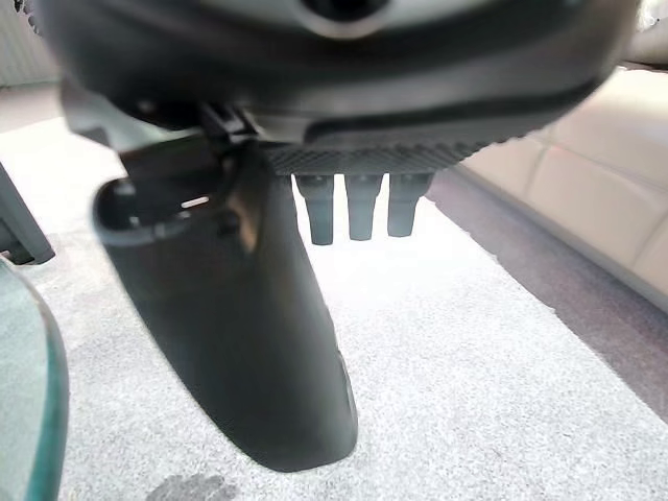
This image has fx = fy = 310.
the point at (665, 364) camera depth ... 472 mm
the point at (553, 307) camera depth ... 579 mm
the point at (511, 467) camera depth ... 367 mm
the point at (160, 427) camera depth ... 437 mm
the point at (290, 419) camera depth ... 75 mm
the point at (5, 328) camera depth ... 155 mm
